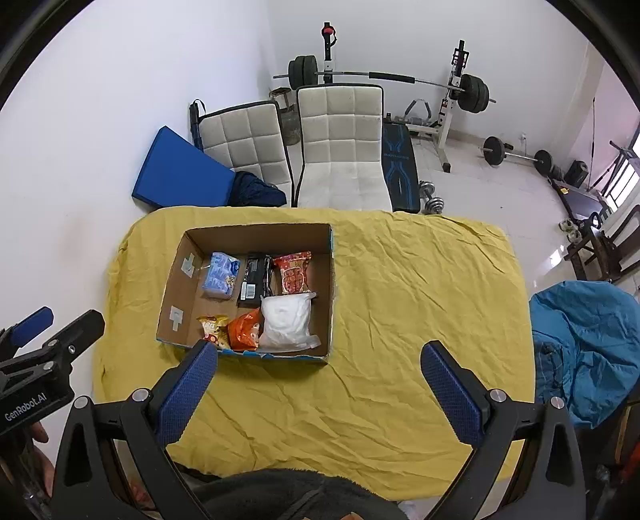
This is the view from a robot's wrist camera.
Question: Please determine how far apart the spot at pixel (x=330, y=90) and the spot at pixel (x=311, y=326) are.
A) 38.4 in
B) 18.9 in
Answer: A

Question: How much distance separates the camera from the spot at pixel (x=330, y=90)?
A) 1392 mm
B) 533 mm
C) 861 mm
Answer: C

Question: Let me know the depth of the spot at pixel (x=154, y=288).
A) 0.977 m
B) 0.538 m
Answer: B

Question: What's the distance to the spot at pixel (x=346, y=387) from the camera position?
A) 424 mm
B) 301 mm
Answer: A

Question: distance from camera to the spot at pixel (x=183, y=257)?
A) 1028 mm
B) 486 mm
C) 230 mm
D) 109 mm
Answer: B

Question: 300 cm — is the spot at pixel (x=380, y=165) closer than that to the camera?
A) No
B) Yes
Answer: B

